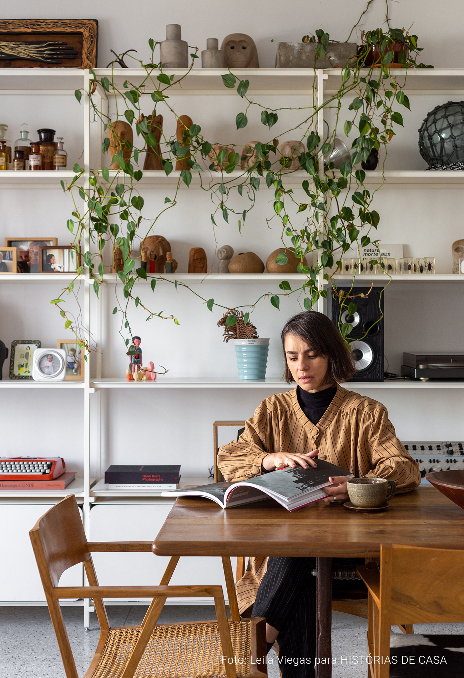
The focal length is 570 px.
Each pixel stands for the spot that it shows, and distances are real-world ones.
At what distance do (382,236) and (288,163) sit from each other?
67 cm

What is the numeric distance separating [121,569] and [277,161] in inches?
78.2

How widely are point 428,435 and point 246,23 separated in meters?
2.31

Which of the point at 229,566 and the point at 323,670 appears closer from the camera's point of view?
the point at 323,670

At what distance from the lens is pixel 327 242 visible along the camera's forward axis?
252cm

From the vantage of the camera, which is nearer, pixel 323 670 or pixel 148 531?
pixel 323 670

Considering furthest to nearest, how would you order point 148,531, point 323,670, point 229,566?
point 148,531
point 229,566
point 323,670

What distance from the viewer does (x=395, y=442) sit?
180 cm

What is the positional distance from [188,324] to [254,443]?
1164 millimetres

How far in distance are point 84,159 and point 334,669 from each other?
2.40 metres

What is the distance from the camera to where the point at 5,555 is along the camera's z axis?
101 inches

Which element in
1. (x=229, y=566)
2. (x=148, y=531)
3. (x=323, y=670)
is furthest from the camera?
(x=148, y=531)

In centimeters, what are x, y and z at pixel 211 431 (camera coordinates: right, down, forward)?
(-11, 48, 297)

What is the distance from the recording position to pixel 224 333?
9.58 feet

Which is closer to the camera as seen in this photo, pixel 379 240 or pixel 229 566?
pixel 229 566

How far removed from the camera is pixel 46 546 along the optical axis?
133 centimetres

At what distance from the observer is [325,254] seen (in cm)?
256

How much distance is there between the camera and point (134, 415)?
2.97 m

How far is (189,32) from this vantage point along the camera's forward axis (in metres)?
2.91

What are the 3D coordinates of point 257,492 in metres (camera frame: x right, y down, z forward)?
(0.07, 0.41, 1.54)

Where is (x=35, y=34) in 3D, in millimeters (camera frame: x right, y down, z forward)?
(-990, -1533, 2885)

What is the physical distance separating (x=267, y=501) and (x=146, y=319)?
1.52 metres

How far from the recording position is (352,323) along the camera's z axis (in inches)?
101
